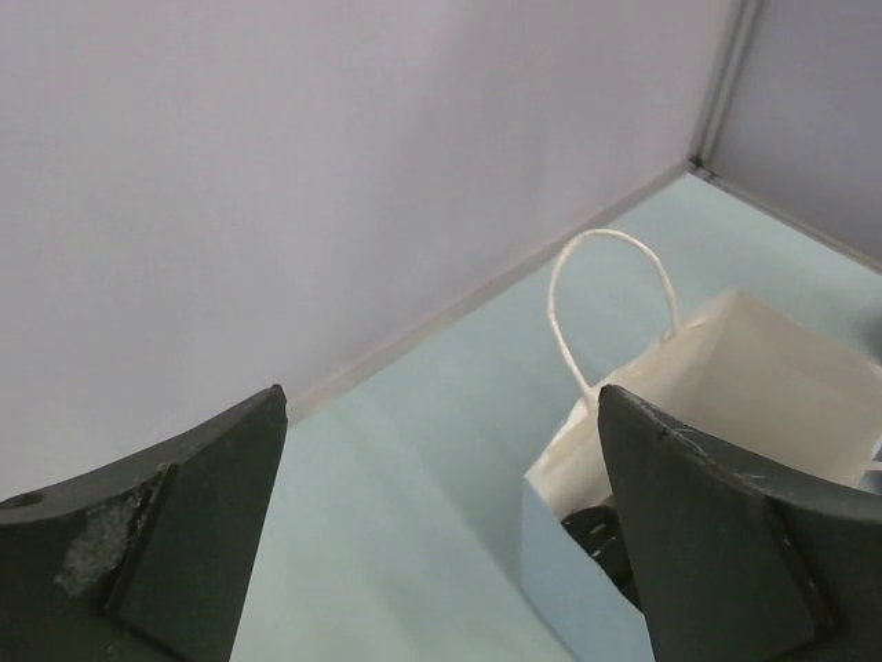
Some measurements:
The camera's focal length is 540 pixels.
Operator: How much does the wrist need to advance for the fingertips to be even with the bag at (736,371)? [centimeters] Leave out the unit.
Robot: 15.6
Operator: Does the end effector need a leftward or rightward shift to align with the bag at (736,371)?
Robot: right
